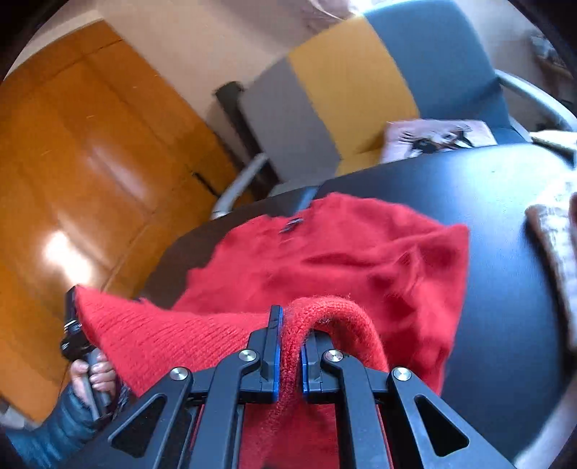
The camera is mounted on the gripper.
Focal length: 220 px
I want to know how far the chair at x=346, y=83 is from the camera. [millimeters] Approx. 606 millimeters.
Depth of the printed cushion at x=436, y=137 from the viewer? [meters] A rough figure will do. Approx. 0.49 meters.
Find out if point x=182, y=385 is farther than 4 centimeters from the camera Yes.
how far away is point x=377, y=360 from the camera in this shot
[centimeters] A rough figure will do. Approx. 9 centimeters.
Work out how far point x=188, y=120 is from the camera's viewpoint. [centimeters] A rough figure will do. Approx. 126 centimeters.
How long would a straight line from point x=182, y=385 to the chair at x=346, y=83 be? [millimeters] Approx. 883 millimeters.
